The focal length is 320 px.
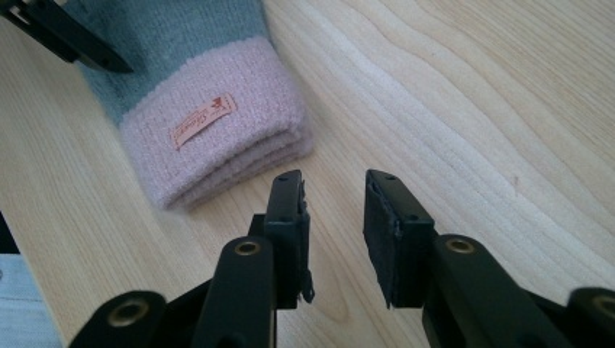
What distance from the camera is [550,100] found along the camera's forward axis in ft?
0.51

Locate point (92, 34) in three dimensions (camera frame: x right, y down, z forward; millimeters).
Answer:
(-92, -60, 134)

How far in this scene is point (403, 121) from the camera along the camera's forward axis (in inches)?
6.33

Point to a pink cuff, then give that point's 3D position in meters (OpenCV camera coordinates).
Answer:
(219, 138), at (-0.038, -0.015, 0.136)

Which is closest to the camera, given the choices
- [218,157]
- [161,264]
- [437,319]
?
[437,319]

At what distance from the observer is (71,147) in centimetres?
17.8

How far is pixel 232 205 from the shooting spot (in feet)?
0.52

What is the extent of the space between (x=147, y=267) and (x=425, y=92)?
16.8cm

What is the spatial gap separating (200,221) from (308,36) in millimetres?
117

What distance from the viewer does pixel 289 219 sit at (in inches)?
2.93

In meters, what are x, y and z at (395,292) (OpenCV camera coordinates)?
(0.022, 0.029, 0.077)

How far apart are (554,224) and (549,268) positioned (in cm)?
2.0

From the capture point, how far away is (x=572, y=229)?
14.0cm

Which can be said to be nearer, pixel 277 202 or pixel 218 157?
pixel 277 202

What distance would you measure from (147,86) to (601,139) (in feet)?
0.73

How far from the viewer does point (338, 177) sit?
15.7 cm

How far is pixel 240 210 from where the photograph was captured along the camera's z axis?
15.8cm

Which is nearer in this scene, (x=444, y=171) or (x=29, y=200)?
(x=444, y=171)
